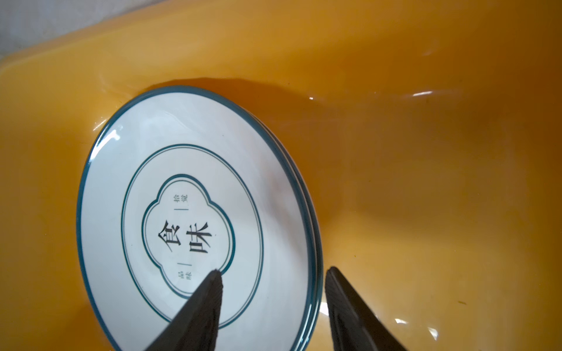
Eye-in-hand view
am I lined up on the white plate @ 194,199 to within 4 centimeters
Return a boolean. false
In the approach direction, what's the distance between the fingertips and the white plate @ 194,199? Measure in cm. approximately 5.7 centimeters
